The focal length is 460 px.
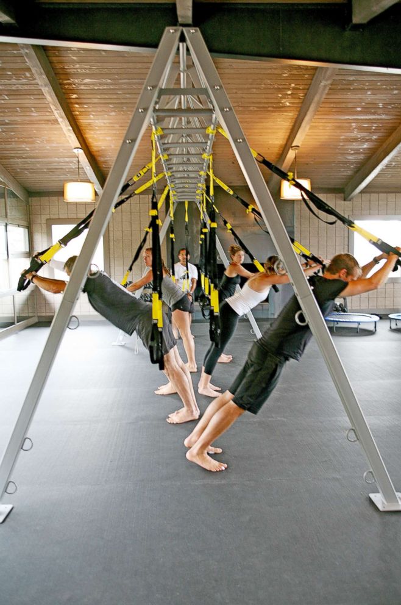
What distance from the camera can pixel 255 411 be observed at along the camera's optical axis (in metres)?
2.66

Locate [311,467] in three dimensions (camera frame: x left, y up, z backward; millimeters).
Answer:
(-722, -1076, -2986)

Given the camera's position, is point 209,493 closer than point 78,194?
Yes

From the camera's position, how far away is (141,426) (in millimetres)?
3754

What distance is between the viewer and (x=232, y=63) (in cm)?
542

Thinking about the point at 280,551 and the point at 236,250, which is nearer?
the point at 280,551

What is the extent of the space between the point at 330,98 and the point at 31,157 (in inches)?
194

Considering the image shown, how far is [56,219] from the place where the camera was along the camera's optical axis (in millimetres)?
9414

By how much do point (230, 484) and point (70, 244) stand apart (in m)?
7.69

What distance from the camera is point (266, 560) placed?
209cm

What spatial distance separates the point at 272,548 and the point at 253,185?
1.84m

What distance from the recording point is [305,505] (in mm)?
2541

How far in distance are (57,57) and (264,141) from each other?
3399 mm

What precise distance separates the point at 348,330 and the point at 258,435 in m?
5.06

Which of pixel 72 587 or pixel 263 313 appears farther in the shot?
pixel 263 313

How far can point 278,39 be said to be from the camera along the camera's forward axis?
3039mm

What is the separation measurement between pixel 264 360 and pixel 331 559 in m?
1.03

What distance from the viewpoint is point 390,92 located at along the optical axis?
6055mm

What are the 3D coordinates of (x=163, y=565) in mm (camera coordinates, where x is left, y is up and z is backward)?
(169, -1186, -2068)

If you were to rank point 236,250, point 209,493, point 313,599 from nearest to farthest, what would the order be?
point 313,599 → point 209,493 → point 236,250

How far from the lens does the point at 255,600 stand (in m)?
1.86

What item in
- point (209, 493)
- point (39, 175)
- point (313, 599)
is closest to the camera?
point (313, 599)

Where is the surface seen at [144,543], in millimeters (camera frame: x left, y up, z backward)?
(275, -1174, -2234)
